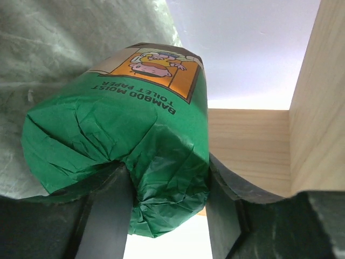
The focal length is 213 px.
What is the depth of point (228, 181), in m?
0.088
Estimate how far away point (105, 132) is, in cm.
10.2
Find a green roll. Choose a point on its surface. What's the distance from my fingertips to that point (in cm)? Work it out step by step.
Where the fingertips would meet: at (168, 154), depth ~ 14.9 cm
Green roll: at (126, 124), depth ~ 10.0 cm
Forward = object depth - fingertip depth = 10.0 - 14.9 = -4.9 cm
Right of the fingertips ~ -1.8 cm
Down from the fingertips ~ -2.0 cm
Straight-line distance = sqrt(forward**2 + right**2 + down**2) = sqrt((-4.9)**2 + (-1.8)**2 + (-2.0)**2) = 5.6 cm
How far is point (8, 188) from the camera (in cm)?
13.5
